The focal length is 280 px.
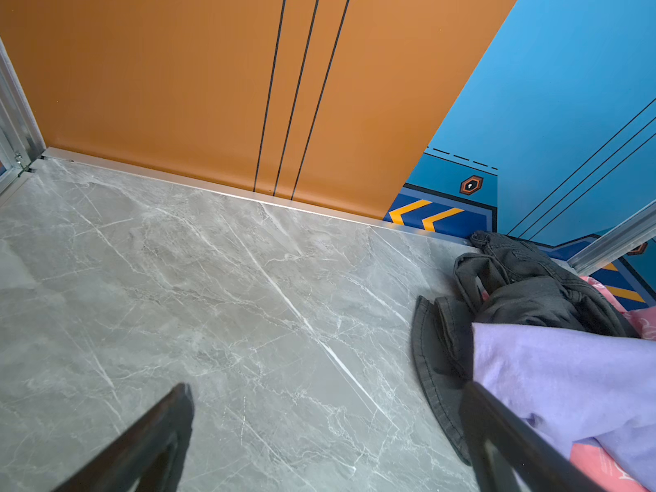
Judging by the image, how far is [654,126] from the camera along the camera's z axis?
1.573ft

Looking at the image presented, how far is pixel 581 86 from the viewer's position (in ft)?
1.383

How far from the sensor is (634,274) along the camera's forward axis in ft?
2.143

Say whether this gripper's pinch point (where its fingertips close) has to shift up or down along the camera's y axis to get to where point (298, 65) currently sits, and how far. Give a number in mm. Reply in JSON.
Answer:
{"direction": "up", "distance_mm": 281}

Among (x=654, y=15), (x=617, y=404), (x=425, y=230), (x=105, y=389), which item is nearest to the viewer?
(x=105, y=389)

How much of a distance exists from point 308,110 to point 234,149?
5.50 inches

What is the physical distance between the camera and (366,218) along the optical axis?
1.861 feet

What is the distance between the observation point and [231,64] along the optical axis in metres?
0.370

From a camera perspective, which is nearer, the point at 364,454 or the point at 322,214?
the point at 364,454

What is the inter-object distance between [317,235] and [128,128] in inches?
12.98

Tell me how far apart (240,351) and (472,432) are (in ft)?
0.942

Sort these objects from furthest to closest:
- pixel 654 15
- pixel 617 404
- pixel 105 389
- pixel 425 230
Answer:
pixel 425 230 → pixel 654 15 → pixel 617 404 → pixel 105 389

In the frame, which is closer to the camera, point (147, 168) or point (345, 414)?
point (345, 414)

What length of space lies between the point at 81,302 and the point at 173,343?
0.351ft

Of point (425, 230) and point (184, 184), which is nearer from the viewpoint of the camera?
point (184, 184)

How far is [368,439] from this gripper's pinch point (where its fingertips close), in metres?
0.274

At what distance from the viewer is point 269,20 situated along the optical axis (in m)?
0.337

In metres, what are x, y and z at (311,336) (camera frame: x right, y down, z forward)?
(-0.022, 0.112, 0.367)

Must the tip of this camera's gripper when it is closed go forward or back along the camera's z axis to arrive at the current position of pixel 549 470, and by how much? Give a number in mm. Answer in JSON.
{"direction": "back", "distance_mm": 34}

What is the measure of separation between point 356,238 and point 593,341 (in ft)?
1.119

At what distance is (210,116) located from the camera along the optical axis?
16.46 inches

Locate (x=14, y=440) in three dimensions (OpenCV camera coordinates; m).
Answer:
(-0.257, 0.150, 0.230)

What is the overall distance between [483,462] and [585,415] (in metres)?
0.335

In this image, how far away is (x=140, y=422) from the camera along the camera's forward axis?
7.5 centimetres

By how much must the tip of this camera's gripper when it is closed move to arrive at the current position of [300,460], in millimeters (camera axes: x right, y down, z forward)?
(-28, 154, 190)

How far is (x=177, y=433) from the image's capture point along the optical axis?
0.273 feet

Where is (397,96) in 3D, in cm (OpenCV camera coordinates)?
(10.5, -21.1, 41.4)
